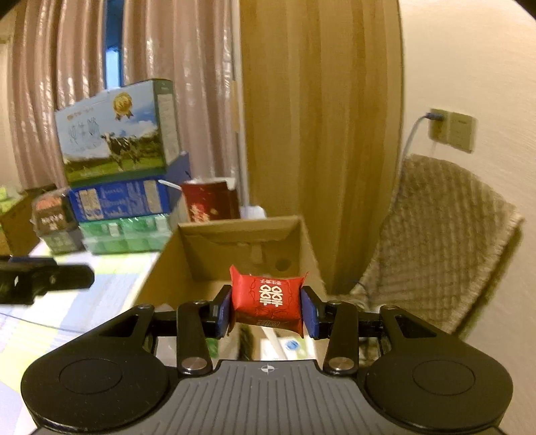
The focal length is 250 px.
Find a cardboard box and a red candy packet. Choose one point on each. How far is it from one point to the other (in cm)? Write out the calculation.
Cardboard box: at (190, 269), depth: about 45.1 cm
Red candy packet: at (263, 301), depth: about 11.1 cm
Difference across the image: about 14.5 cm
Depth difference = 45.1 - 11.1 = 34.0 cm
Total distance = sqrt(difference across the image^2 + depth difference^2) = sqrt(14.5^2 + 34.0^2) = 37.0 cm
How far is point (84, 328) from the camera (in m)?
0.35
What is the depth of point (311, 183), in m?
0.75
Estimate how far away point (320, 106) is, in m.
0.63
